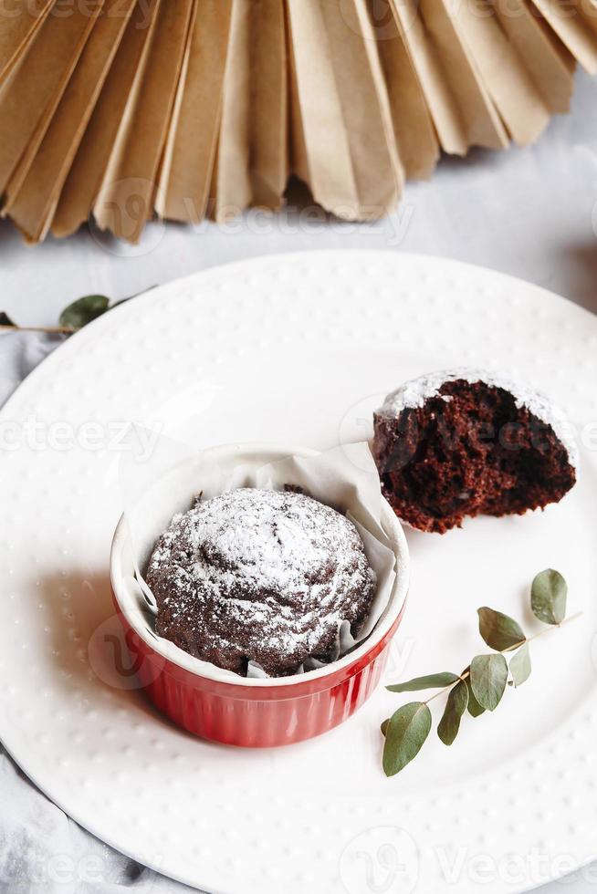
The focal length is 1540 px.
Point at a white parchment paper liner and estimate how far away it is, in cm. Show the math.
Location: (251, 470)
Edge pixels: (125, 503), (382, 527)
Size in pixels = √((382 - 125)² + (527 - 503)²) = 258 px
Actual size ≈ 8.2 cm
Distance from the camera = focal length · actual size / size in pixels = 1540 · 8.2 / 258 = 48.9 cm
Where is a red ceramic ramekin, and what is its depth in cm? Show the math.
Location: (256, 696)
Edge pixels: (135, 666), (384, 660)
Size in pixels = √((384 - 135)² + (666 - 660)²) = 249 px
Actual size ≈ 7.4 cm
Distance from the camera = focal length · actual size / size in pixels = 1540 · 7.4 / 249 = 45.8 cm
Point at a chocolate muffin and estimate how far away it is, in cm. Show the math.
Location: (259, 579)
Edge pixels: (148, 583), (374, 576)
Size in pixels = √((374 - 148)² + (583 - 576)²) = 226 px
Actual size ≈ 6.7 cm
Distance from the camera = focal length · actual size / size in pixels = 1540 · 6.7 / 226 = 45.7 cm
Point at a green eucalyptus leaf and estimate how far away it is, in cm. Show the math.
Location: (405, 736)
Edge pixels: (387, 775), (422, 701)
Size in pixels = √((422 - 387)² + (775 - 701)²) = 82 px
Actual size ≈ 2.5 cm
Distance from the camera = focal length · actual size / size in pixels = 1540 · 2.5 / 82 = 47.0 cm
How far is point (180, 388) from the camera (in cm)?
57.5
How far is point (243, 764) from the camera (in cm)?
46.7
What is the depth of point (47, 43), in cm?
57.8
